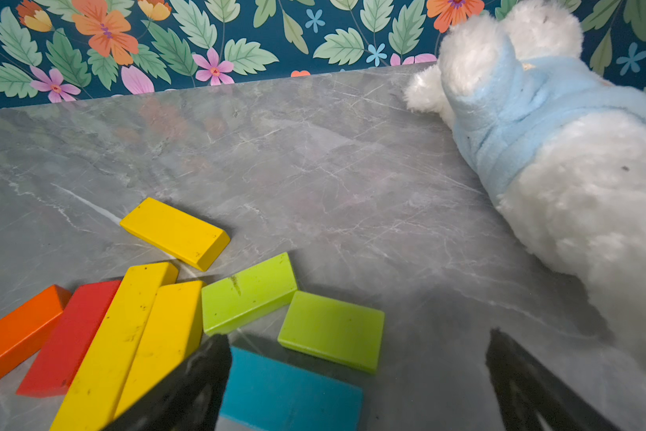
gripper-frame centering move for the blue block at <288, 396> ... 0.032 metres left / 0.064 metres down.
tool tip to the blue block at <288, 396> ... 0.075 metres.
